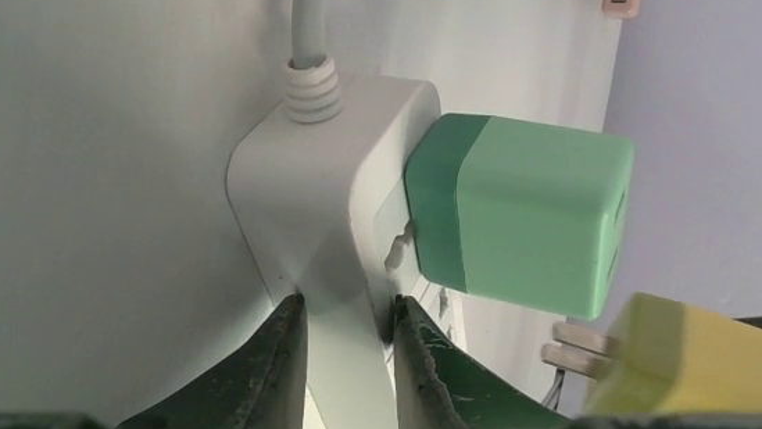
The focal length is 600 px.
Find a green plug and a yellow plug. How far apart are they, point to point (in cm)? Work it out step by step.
Green plug: pixel (518, 185), depth ≈ 12.2 cm
Yellow plug: pixel (682, 360), depth ≈ 14.2 cm
Difference across the image ≈ 6.0 cm
Depth difference = 14.2 - 12.2 = 2.0 cm
Straight-line distance = sqrt(difference across the image^2 + depth difference^2) = sqrt(6.0^2 + 2.0^2) = 6.3 cm
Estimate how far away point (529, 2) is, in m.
0.317
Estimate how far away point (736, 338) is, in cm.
14.6
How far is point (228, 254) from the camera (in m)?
0.133
